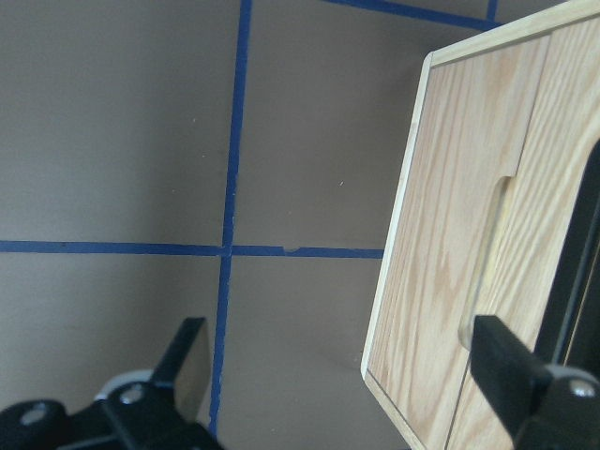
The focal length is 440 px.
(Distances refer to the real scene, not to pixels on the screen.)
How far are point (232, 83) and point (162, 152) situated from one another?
0.283ft

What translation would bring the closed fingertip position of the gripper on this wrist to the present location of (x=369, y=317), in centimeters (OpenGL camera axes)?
(5.5, -6.2, -31.0)

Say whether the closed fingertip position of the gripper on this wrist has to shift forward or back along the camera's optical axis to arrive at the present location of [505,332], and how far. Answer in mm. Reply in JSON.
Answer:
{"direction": "back", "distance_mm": 28}

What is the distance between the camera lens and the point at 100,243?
0.386 metres

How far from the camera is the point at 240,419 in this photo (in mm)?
454

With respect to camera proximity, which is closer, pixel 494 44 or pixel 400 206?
pixel 494 44

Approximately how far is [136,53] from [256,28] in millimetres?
104

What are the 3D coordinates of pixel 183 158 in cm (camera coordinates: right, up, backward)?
(-11.1, 5.7, -39.0)

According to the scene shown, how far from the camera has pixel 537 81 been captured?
0.277 meters

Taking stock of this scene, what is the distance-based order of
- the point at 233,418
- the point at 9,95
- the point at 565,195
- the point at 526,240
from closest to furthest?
the point at 565,195 → the point at 526,240 → the point at 9,95 → the point at 233,418

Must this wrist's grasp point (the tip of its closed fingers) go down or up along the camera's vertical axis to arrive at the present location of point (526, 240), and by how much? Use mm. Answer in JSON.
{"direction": "up", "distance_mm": 28}

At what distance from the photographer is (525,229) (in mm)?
271

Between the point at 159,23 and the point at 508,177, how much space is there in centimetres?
30.0

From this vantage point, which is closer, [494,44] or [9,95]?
[494,44]

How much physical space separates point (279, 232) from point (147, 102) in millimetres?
165

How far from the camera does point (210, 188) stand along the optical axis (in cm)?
40.0

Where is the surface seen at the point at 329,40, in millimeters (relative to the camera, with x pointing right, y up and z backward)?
(20, 167, -400)

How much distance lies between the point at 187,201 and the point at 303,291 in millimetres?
145

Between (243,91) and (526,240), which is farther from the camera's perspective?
(243,91)

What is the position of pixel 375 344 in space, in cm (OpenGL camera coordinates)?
(6.9, -12.4, -44.8)

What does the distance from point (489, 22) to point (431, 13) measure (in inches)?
2.52

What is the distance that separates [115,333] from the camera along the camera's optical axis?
0.405m

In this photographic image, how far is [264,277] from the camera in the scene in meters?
0.430

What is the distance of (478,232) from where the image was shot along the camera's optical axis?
31.7cm

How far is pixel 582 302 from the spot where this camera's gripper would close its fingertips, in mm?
114

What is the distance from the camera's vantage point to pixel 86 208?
378mm

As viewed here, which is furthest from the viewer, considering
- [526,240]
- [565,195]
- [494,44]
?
[494,44]
